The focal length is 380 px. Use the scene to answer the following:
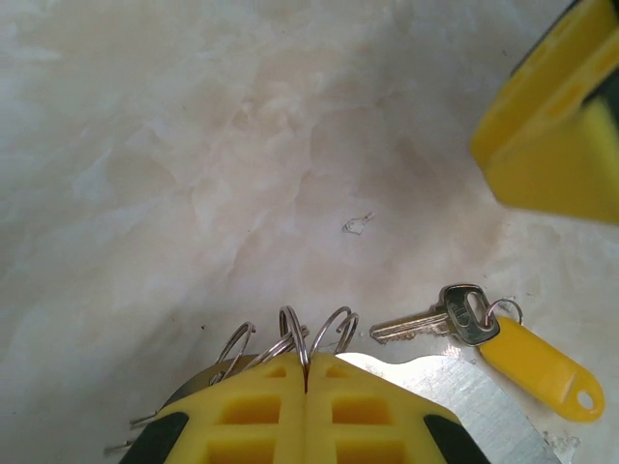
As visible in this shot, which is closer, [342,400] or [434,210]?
[342,400]

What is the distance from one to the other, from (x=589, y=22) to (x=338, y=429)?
0.470 ft

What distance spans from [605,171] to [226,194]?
119mm

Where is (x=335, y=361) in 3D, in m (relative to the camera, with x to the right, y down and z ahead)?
(0.007, 0.028, 0.086)

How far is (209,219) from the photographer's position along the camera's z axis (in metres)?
0.146

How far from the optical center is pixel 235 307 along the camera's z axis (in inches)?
5.36

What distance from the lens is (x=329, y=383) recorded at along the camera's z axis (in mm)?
76

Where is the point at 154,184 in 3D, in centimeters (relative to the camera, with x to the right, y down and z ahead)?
(-5.7, -2.0, 14.6)

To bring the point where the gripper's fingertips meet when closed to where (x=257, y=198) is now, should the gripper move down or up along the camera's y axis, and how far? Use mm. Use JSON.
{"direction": "up", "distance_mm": 49}

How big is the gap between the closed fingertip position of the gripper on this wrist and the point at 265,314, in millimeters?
47

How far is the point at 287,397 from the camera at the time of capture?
0.070m

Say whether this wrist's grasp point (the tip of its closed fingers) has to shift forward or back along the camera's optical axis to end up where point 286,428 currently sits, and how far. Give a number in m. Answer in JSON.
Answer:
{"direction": "back", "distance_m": 0.033}

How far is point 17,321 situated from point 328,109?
14.6 centimetres

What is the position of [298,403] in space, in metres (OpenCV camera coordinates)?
(-0.001, 0.030, 0.068)

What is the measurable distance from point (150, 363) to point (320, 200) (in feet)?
0.289

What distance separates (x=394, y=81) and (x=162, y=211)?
13.1cm

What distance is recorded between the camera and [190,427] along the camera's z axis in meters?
0.061

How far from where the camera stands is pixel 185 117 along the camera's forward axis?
159mm

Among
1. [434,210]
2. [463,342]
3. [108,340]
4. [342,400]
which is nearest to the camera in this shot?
[342,400]

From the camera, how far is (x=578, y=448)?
14.5 centimetres

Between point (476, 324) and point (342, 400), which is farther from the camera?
point (476, 324)

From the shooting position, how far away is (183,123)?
0.158 metres

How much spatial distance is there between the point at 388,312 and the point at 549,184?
0.073m

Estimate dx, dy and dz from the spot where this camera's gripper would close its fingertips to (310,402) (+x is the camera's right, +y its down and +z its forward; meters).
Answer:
(0.001, -0.004, -0.025)

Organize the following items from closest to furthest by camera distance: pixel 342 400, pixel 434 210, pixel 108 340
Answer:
pixel 342 400 → pixel 108 340 → pixel 434 210

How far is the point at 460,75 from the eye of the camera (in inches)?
8.07

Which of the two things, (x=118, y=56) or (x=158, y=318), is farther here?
(x=118, y=56)
